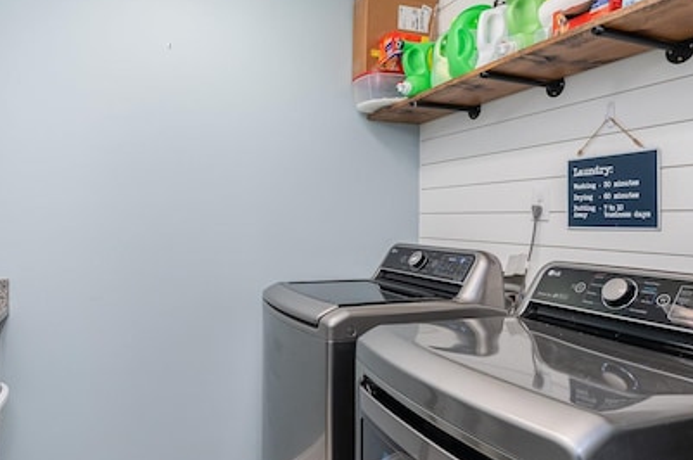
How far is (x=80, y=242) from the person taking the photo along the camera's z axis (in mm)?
1990

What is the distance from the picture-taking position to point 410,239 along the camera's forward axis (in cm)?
254

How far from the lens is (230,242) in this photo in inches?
86.8

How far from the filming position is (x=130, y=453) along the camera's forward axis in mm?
2087

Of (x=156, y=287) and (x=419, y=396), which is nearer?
(x=419, y=396)

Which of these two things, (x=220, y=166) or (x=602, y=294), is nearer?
(x=602, y=294)

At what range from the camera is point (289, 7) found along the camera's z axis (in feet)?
7.46

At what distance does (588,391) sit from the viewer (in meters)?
0.85

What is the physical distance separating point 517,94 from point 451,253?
0.62 m

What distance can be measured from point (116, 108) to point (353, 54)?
3.42 feet

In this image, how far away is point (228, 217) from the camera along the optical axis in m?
2.20

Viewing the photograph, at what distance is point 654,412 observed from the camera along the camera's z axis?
0.77 meters

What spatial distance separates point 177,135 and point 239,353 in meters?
0.93

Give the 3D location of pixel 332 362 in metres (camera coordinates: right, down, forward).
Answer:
(-0.04, 0.35, 1.46)

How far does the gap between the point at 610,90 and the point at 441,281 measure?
80 centimetres

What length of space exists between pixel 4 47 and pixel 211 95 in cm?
76

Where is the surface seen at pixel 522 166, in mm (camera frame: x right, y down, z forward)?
(615, -225, 1892)

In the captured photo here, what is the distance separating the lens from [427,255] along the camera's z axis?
2.08 m

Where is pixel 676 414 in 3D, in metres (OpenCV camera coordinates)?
(0.46, 0.25, 0.77)

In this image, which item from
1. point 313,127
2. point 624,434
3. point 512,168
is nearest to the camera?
point 624,434

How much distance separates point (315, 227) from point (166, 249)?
635mm

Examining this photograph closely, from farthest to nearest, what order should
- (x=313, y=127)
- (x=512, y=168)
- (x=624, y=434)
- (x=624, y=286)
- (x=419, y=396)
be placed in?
1. (x=313, y=127)
2. (x=512, y=168)
3. (x=624, y=286)
4. (x=419, y=396)
5. (x=624, y=434)

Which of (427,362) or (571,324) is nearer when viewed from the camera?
(427,362)
